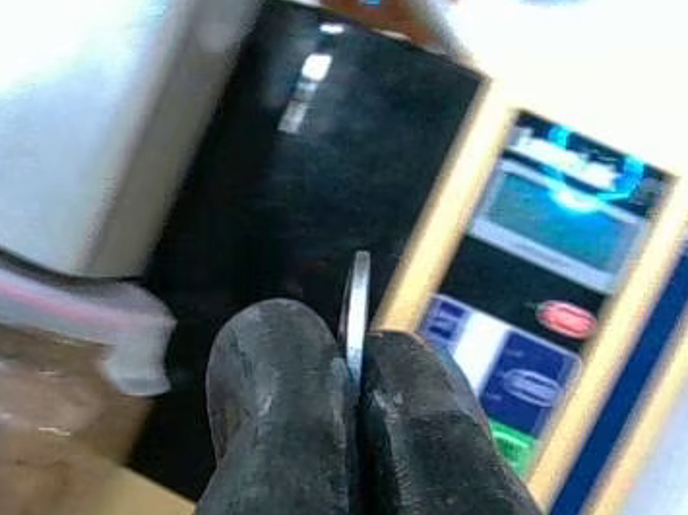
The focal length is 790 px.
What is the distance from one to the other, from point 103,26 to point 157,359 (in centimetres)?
12.5

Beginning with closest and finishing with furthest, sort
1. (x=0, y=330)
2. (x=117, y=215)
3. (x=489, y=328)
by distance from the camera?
(x=0, y=330) < (x=117, y=215) < (x=489, y=328)

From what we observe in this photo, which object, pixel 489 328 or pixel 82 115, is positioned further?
pixel 489 328

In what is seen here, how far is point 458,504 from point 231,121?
0.306m

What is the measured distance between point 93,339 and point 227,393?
202mm

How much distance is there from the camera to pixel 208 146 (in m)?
0.350

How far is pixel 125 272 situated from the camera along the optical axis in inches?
12.57

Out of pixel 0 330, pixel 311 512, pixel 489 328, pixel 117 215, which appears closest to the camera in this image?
pixel 311 512

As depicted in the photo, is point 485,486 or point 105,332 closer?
point 485,486

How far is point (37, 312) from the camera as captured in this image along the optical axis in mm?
257

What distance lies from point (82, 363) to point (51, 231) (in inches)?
1.90

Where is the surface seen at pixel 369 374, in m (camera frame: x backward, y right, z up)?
(-0.086, 0.003, -0.013)

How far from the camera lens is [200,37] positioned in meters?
0.304

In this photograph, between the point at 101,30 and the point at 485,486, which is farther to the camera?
the point at 101,30

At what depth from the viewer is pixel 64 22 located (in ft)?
0.880

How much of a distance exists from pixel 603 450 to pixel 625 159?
12.6 cm

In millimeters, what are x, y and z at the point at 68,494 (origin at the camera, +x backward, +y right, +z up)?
(-276, -103, -88)

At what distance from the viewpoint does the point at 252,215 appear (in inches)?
13.68

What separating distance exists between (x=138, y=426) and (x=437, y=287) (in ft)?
0.469

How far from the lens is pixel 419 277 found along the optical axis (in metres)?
0.342

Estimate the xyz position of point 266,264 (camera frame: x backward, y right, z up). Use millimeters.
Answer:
(-346, -35, -3)

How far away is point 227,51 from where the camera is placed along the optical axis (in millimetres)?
339

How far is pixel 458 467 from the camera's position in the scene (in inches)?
2.59
